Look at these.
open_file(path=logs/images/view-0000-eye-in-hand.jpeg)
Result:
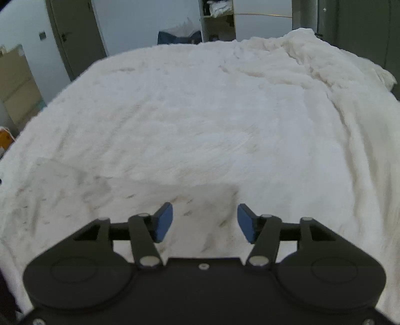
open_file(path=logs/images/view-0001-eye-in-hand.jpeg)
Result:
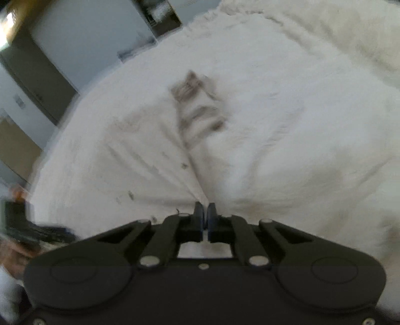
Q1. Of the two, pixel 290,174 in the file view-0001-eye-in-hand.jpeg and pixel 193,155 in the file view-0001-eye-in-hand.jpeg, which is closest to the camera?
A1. Pixel 290,174 in the file view-0001-eye-in-hand.jpeg

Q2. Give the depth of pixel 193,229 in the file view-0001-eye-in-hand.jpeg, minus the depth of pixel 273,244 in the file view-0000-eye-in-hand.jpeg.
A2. 23 millimeters

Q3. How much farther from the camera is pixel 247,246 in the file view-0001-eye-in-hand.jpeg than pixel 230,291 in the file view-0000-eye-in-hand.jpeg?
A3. 24 millimeters

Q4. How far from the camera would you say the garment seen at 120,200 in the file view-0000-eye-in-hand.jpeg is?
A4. 331 millimeters

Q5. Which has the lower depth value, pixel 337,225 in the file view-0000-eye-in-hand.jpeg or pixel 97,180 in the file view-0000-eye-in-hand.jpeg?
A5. Pixel 337,225 in the file view-0000-eye-in-hand.jpeg

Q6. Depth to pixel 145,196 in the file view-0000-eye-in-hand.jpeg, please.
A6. 330 millimeters

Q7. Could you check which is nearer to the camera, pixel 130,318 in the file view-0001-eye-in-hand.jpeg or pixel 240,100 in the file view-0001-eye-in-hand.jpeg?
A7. Pixel 130,318 in the file view-0001-eye-in-hand.jpeg

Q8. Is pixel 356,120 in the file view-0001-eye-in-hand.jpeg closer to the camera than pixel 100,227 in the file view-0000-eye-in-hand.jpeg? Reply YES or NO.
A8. NO

